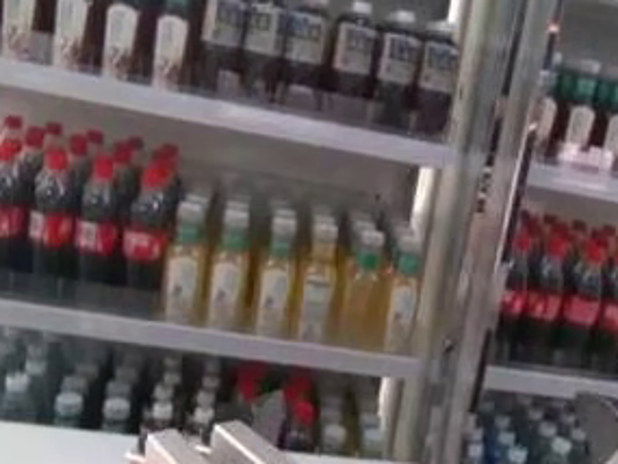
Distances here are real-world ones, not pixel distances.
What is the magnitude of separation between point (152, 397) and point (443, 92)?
0.728 metres

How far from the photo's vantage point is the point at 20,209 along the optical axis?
1136mm

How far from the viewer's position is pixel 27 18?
3.665ft

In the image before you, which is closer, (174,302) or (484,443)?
(174,302)

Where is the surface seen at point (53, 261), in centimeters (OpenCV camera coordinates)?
(-38.9, 4.5, 115.3)

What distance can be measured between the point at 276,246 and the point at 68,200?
323 mm

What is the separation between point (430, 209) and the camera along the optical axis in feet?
4.627

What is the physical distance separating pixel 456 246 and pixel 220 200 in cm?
43.0

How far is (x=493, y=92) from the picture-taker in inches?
42.04

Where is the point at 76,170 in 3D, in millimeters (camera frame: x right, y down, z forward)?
(-361, -97, 1176)

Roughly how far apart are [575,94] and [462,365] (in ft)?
1.672

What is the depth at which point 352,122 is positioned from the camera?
1.154 metres

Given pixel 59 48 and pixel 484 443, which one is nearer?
pixel 59 48

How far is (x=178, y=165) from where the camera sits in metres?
1.450

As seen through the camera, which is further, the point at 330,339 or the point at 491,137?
the point at 330,339

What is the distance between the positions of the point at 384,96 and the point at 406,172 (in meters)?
0.328

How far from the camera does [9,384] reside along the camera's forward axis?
46.65 inches

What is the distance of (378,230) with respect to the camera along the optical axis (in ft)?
4.253

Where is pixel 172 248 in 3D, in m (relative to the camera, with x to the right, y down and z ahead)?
(-0.212, 0.026, 1.166)

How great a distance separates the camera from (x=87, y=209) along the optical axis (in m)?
1.136

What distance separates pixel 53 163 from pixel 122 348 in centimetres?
40.0
